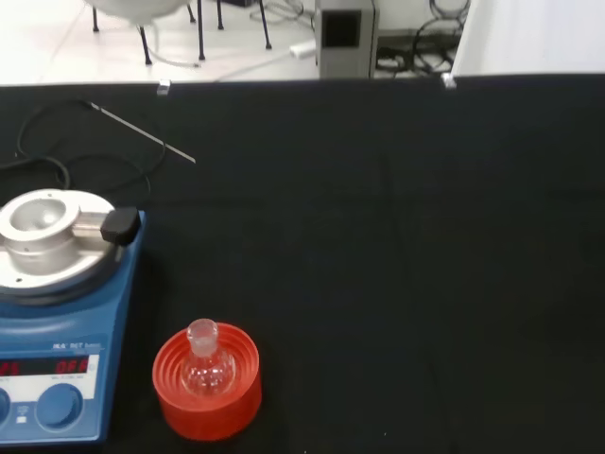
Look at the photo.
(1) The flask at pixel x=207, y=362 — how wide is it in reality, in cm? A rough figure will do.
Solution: Somewhere near 4 cm.
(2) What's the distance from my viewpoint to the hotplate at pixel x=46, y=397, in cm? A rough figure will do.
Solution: About 49 cm.
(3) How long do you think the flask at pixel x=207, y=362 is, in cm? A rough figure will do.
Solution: Maybe 7 cm.
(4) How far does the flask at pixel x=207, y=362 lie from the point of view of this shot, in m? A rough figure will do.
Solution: It's about 0.51 m away.
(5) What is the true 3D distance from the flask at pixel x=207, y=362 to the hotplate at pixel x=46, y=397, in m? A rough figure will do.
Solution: Approximately 0.14 m.
